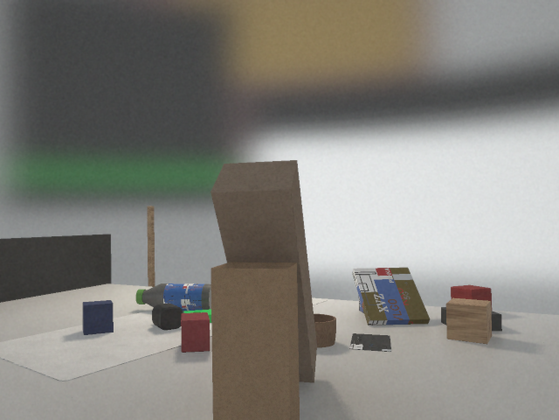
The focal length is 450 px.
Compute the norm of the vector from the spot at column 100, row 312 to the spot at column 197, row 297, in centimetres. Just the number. 20.1
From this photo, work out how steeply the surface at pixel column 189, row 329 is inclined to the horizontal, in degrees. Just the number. 90
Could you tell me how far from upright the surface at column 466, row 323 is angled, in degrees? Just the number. 0
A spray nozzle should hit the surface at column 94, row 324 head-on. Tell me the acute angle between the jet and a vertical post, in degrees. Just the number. 90
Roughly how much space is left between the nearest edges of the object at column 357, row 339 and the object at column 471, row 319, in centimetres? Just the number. 7.8
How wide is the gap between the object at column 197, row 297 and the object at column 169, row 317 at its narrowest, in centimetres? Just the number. 7.6
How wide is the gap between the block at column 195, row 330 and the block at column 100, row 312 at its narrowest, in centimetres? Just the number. 13.7
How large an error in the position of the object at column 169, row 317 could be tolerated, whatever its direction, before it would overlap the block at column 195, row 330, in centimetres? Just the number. 8.2
